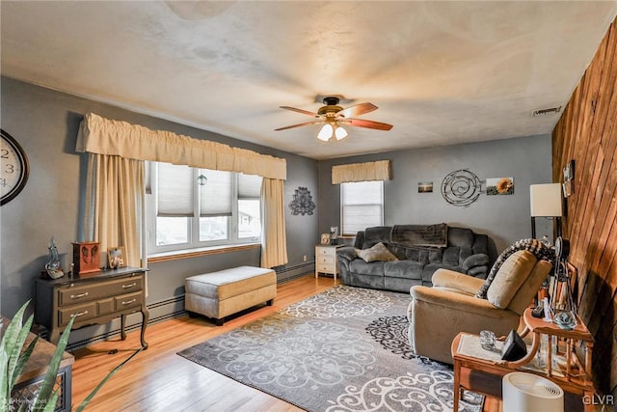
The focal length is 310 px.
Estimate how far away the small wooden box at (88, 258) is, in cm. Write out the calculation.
Edges: (86, 241), (86, 273)
Actual size ~ 29.6 cm
Apparent size = 273 - 241 = 32 px
Distance = focal length * actual size / apparent size = 310 * 29.6 / 32 = 286.8 cm
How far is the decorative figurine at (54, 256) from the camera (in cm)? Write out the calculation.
Edges: (51, 238), (61, 277)
Actual size ~ 36.0 cm
Apparent size = sqrt((61 - 51)**2 + (277 - 238)**2) = 40 px
Distance = focal length * actual size / apparent size = 310 * 36.0 / 40 = 279.0 cm
